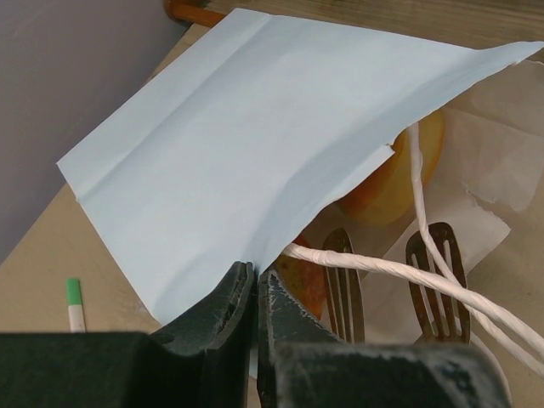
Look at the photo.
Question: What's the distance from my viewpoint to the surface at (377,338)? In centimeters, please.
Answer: 28 cm

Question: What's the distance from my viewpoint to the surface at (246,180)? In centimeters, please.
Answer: 20 cm

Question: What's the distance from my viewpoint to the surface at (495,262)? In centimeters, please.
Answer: 29 cm

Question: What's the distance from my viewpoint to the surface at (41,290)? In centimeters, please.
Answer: 38 cm

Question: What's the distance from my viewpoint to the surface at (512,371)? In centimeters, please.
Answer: 25 cm

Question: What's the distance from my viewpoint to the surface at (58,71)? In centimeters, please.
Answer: 43 cm

